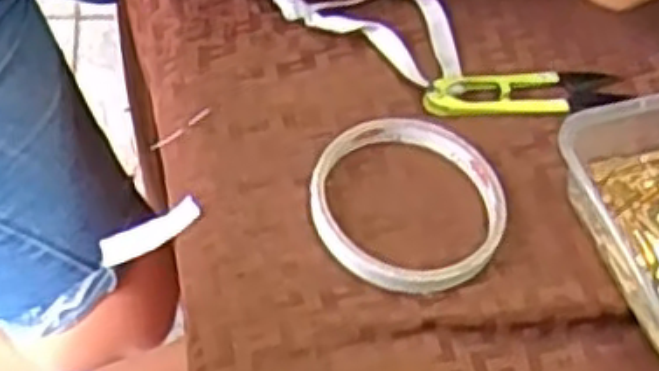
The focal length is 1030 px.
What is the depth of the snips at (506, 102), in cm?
50.7
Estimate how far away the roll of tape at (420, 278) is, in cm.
46.4
